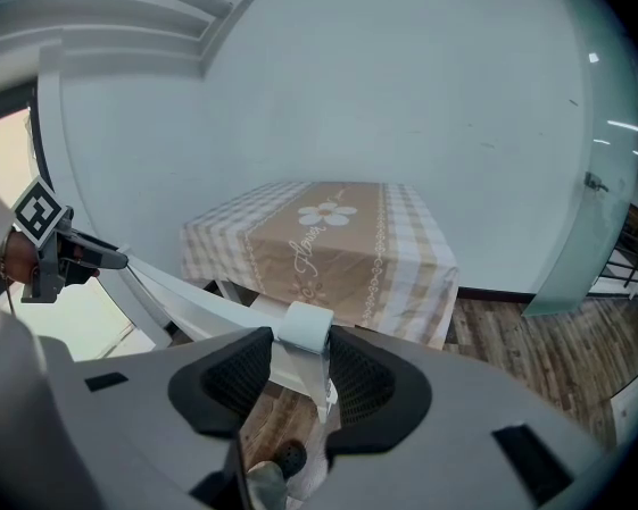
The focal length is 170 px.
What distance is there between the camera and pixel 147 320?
0.671 meters

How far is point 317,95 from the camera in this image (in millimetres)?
670

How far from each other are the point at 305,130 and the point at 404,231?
77.9 cm

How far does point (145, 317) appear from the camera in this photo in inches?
25.89

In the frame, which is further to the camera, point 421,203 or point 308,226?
point 421,203

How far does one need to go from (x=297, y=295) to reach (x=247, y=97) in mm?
1148

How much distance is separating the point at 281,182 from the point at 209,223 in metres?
0.556

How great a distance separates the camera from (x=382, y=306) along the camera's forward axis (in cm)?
37.9

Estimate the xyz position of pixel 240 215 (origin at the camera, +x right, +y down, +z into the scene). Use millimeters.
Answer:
(-258, -131, 519)

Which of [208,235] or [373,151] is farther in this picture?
[373,151]

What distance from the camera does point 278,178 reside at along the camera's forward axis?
981 millimetres

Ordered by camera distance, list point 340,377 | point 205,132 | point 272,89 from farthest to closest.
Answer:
point 205,132 > point 272,89 > point 340,377

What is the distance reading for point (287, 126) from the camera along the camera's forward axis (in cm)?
79.6

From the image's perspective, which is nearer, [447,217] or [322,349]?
[322,349]

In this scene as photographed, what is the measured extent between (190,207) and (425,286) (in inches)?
49.03

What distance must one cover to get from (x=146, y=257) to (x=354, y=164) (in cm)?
124.3

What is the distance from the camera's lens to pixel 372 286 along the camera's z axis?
35.8 centimetres

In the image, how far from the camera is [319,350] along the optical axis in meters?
0.099

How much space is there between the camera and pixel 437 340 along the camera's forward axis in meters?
0.313

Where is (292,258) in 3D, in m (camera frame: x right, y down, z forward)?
(-0.060, 0.008, 0.390)

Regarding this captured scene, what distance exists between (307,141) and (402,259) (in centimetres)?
83.3

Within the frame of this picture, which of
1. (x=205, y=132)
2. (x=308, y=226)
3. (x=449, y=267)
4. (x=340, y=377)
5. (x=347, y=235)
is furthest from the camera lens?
(x=205, y=132)

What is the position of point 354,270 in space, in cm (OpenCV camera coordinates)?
(7.2, 3.3, 35.1)
